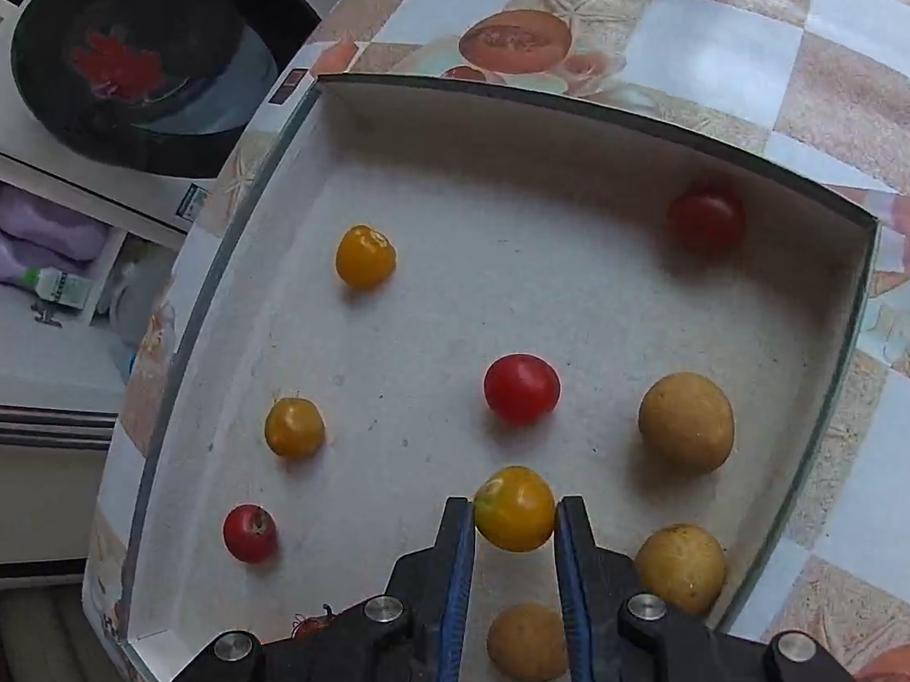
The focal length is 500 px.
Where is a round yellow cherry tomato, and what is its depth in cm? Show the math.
Position in the image: (516, 502)
Endpoints: (514, 466), (514, 551)
Span in the image = 551 - 466 = 85 px
True span ≈ 2.1 cm
Distance = focal length * true span / span in the image = 500 * 2.1 / 85 = 12.4 cm
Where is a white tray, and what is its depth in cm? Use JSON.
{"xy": [521, 206], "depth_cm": 16.3}
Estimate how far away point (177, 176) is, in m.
0.64
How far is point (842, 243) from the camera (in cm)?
11.3
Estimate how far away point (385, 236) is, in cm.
17.9
